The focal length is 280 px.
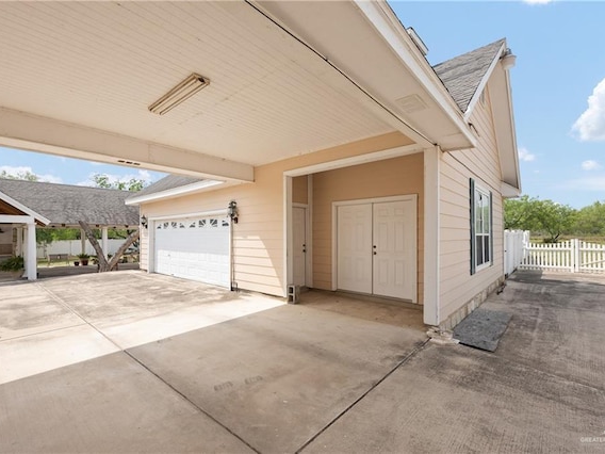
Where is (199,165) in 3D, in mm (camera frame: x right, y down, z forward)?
(-2074, -1235, 5675)

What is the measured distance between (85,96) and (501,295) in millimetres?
8556

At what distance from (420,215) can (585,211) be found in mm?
41513

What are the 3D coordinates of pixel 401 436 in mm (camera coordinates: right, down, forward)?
(672, 1430, 1935)

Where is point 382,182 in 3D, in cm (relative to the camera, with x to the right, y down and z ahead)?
(171, -94, 602)

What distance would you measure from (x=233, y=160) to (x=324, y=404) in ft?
16.7

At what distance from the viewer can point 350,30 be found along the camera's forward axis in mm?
1644

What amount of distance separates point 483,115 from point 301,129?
4.23 metres

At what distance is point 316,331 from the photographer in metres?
4.08

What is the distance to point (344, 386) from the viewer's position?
2585 millimetres

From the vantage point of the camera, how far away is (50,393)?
2447mm

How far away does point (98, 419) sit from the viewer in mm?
2101

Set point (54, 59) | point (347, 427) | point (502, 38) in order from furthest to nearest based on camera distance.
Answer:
1. point (502, 38)
2. point (54, 59)
3. point (347, 427)

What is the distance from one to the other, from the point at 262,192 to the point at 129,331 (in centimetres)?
369

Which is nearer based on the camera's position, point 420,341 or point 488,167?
point 420,341

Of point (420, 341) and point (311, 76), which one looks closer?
point (311, 76)

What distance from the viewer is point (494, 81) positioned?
6.01 metres

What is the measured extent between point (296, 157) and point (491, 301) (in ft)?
17.1

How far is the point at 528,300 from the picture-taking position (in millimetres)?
6196

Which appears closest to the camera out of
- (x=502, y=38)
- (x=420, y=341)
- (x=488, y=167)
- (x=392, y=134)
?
(x=420, y=341)

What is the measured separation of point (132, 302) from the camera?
6.01 m

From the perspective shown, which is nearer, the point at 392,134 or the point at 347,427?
the point at 347,427

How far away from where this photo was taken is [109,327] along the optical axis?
426 centimetres
